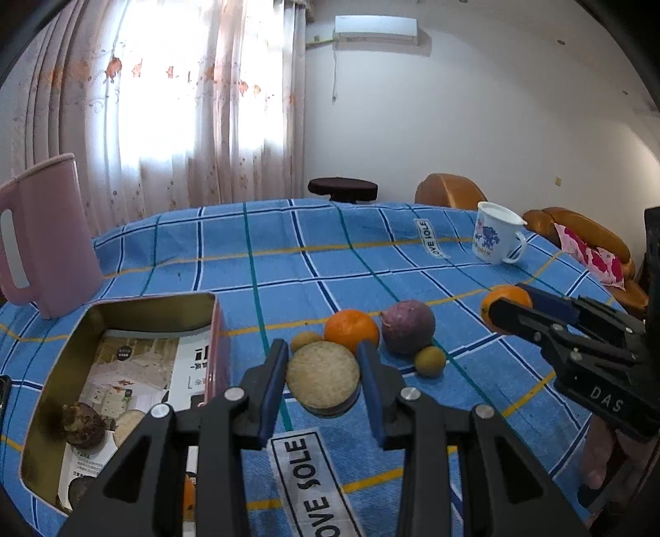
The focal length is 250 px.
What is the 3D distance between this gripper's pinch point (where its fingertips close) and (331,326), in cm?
7.0

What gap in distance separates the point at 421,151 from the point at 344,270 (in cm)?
236.4

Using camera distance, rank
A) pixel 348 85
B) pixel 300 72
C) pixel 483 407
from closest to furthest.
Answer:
pixel 483 407, pixel 300 72, pixel 348 85

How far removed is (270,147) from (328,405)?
2.13 m

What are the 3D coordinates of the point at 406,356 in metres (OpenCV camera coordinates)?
(0.075, 0.066, 0.213)

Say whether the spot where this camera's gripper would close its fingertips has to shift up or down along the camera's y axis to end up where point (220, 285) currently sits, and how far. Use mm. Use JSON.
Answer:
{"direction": "up", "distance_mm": 31}

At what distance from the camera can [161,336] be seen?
211mm

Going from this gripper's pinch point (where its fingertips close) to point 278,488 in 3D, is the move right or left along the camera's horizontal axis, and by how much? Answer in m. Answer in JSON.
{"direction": "left", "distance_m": 0.026}

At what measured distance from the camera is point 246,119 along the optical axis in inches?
55.65

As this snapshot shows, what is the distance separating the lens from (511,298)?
0.13 meters

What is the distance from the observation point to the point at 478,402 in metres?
0.16

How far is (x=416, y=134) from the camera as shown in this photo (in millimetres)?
2031

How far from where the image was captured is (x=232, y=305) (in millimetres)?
267

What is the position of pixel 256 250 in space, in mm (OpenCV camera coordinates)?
(-99, -49, 370)

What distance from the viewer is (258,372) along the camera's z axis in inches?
3.64

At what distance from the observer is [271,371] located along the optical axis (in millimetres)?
92

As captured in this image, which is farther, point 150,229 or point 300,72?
point 300,72

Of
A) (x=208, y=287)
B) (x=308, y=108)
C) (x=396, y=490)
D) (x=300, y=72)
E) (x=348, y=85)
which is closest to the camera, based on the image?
(x=396, y=490)

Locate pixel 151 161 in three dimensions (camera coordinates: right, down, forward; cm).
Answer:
(-79.4, -56.1, 86.9)

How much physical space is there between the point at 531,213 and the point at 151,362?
2.95 m

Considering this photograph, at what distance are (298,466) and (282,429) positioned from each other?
0.03 m

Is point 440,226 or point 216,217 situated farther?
point 440,226

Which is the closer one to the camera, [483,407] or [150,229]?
[483,407]

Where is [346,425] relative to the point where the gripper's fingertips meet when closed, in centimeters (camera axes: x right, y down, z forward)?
(1.7, 6.4, 2.4)

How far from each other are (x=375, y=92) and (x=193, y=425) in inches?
106.52

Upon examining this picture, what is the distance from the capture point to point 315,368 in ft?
0.36

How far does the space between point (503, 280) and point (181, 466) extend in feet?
1.48
